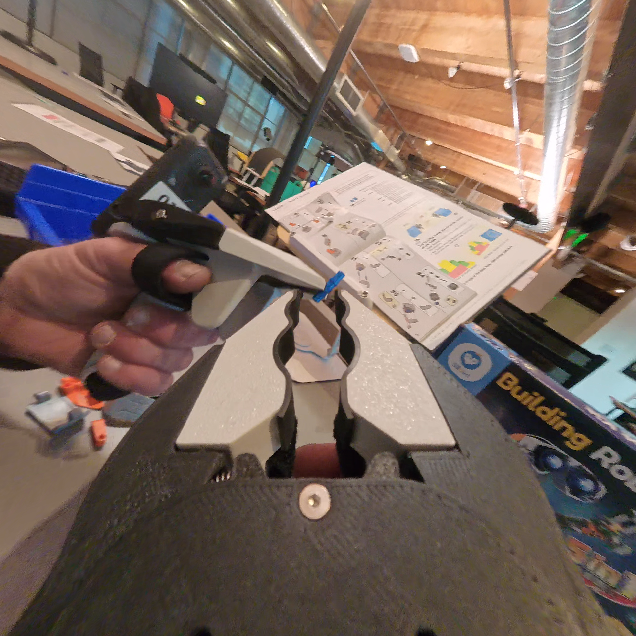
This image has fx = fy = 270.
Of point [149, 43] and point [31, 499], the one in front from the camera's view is point [31, 499].
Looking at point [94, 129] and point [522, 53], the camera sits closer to point [94, 129].
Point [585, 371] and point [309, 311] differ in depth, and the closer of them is point [309, 311].
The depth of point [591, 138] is two hundred five centimetres.
